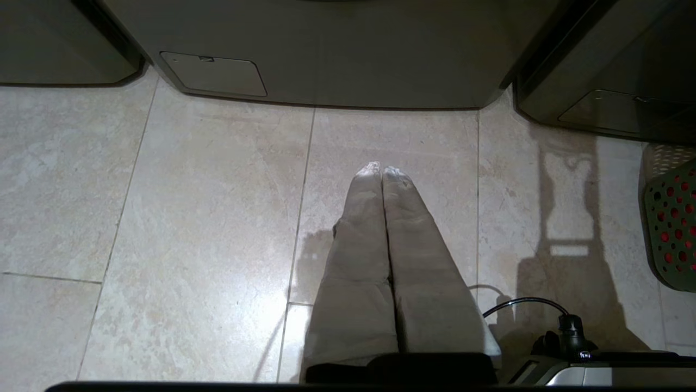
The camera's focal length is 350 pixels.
1. Judging from the image, how far is the point at x=204, y=80 from the point at x=148, y=97? In cm, please.
16.2 cm.
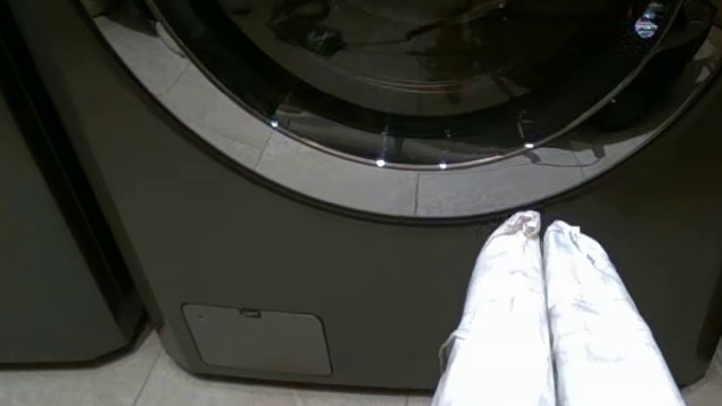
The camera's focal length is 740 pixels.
2. Judging from the image, how far is the point at x=247, y=403 from the point at x=206, y=321? In cm, please.
12.8 cm.
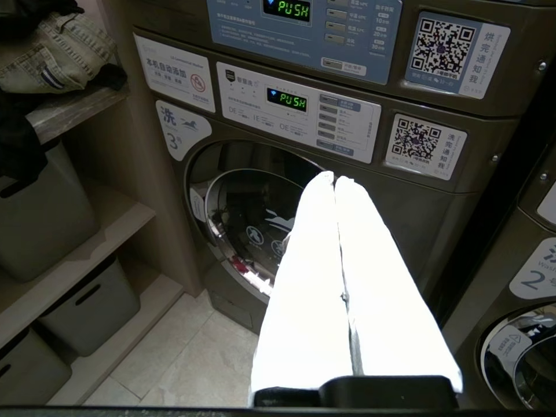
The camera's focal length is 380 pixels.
3. Judging from the image, how far is the point at x=482, y=24 from the point at x=218, y=56? In cm, please.
38.4 cm.
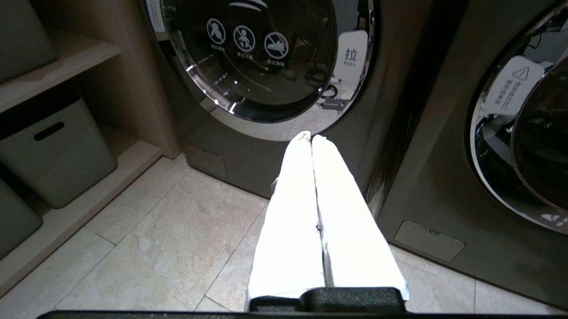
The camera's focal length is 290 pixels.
4. Judging from the image, how far is the point at x=248, y=15 from the point at x=428, y=204? In cm, please.
59.6 cm.
